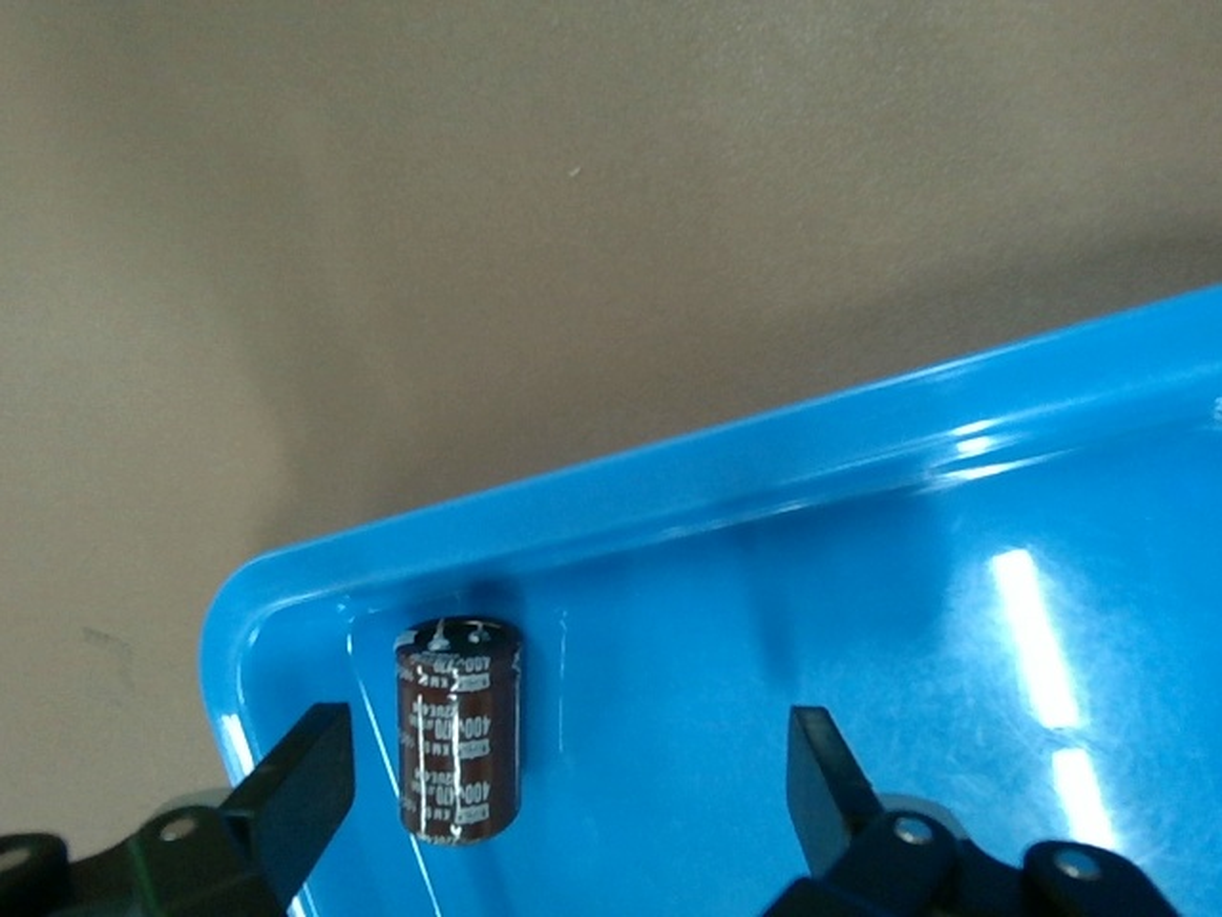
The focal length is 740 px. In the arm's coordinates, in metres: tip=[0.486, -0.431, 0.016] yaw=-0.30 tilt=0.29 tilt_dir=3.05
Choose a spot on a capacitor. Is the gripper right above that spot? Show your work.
Capacitor: pixel (459, 726)
Spot straight below the gripper: (602, 699)
Gap right in the picture ≈ -0.024 m
Gap up in the picture ≈ 0.004 m
Picture right, in the arm's axes = (cos(yaw), sin(yaw)) = (cos(-0.30), sin(-0.30)) = (0.955, -0.296)
Picture up, in the arm's axes = (-sin(yaw), cos(yaw)) = (0.296, 0.955)
Move = gap right · picture right + gap up · picture up = -0.024 · (0.955, -0.296) + 0.004 · (0.296, 0.955) = (-0.022, 0.011) m
Goal = tip + move = (0.486, -0.431) + (-0.022, 0.011) = (0.464, -0.420) m
Distance to move = √((-0.022)² + 0.011²) = 0.025 m
Lined up (within 0.02 m)? 0.025 ≥ 0.02, so no
